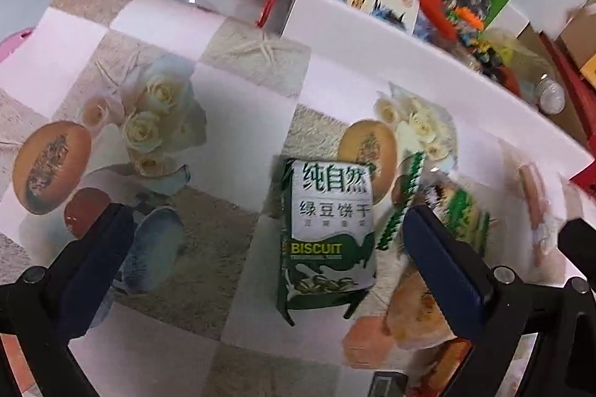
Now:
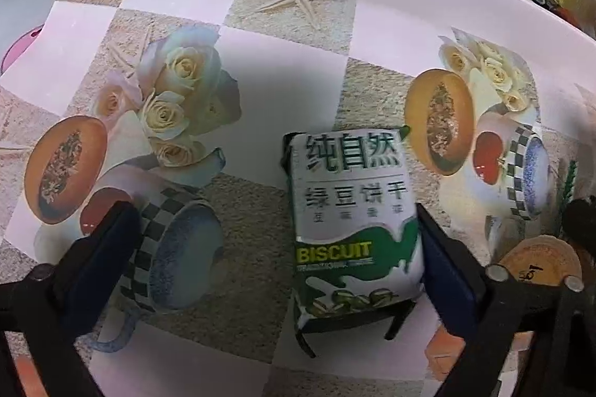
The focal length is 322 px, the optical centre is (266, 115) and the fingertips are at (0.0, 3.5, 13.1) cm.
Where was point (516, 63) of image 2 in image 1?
[443, 118]
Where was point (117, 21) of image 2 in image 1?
[107, 40]
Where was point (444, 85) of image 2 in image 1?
[374, 133]
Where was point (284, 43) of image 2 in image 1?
[246, 84]
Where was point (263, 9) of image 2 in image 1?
[232, 51]
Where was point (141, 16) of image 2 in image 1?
[129, 41]
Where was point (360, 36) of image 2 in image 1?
[310, 85]
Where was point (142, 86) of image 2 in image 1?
[125, 103]
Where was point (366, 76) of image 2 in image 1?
[310, 120]
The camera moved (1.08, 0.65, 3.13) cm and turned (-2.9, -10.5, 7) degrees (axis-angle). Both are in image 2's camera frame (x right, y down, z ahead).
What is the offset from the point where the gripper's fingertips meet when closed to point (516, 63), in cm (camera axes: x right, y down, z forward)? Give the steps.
Match in image 1: (443, 118)
Lens distortion: too large to triangulate
Estimated depth ≈ 15.0 cm
Right of the camera ≈ 15.3 cm
Down from the camera ≈ -3.2 cm
Offset = (right, down, depth) - fingertips = (15.3, -3.2, 15.0) - (0.0, 3.5, 13.1) = (15.3, -6.7, 1.9) cm
Between the fingers? no
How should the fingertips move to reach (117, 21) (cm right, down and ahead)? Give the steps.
Match in image 1: (107, 40)
Lens distortion: too large to triangulate
Estimated depth ≈ 15.1 cm
Right of the camera ≈ -7.8 cm
Down from the camera ≈ -4.9 cm
Offset = (right, down, depth) - fingertips = (-7.8, -4.9, 15.1) - (0.0, 3.5, 13.1) = (-7.8, -8.4, 2.0) cm
Between the fingers? no
